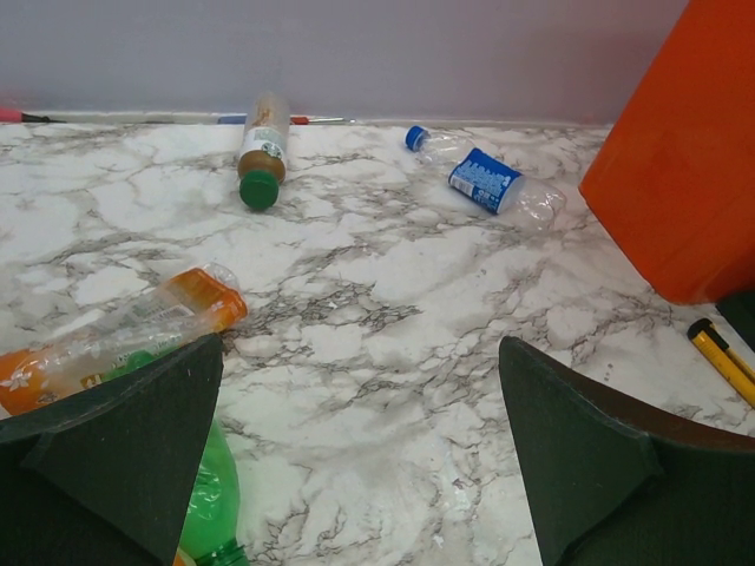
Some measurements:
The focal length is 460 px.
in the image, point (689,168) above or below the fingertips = above
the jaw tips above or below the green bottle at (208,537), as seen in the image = above
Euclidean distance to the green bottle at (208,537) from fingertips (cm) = 21.4
